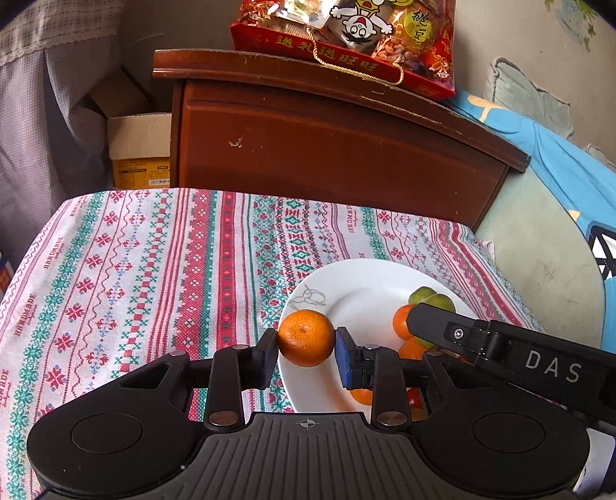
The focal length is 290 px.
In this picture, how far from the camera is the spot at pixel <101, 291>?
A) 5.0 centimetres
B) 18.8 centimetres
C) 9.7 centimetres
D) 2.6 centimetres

B) 18.8 centimetres

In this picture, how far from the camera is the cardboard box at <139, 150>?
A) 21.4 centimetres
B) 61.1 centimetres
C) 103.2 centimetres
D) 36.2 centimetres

D) 36.2 centimetres

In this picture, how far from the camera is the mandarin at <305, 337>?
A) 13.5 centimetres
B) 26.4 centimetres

A) 13.5 centimetres

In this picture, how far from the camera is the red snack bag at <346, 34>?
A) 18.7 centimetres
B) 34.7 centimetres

B) 34.7 centimetres

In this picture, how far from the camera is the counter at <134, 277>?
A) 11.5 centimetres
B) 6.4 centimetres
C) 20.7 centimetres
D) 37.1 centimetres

C) 20.7 centimetres

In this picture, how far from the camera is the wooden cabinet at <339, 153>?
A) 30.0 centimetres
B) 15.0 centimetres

A) 30.0 centimetres

